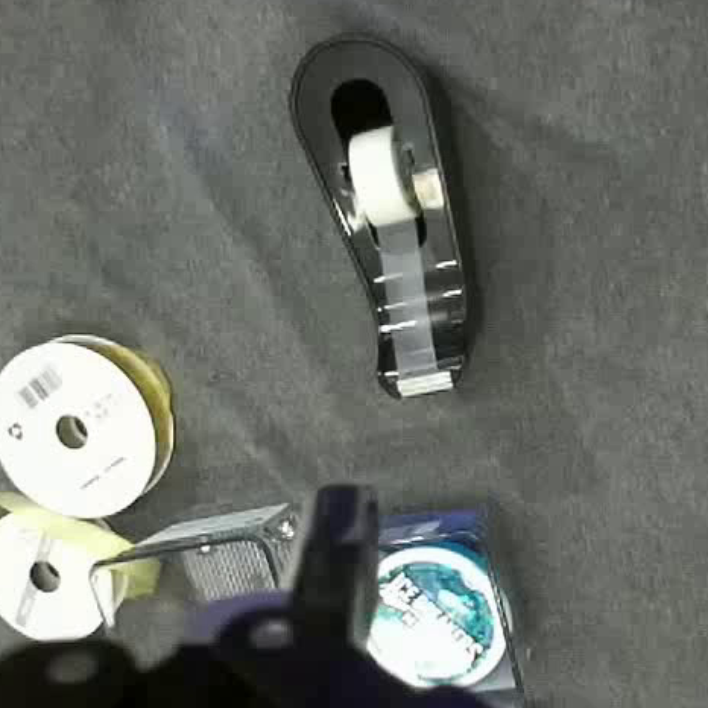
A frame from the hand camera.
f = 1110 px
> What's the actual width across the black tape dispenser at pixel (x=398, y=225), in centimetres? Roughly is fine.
Roughly 6 centimetres
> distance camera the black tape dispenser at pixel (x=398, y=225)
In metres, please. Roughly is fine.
Roughly 0.51 metres
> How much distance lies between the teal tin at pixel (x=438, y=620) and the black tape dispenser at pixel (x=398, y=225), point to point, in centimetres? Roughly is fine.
Roughly 20 centimetres
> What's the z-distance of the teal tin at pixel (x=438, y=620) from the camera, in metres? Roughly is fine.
Roughly 0.56 metres
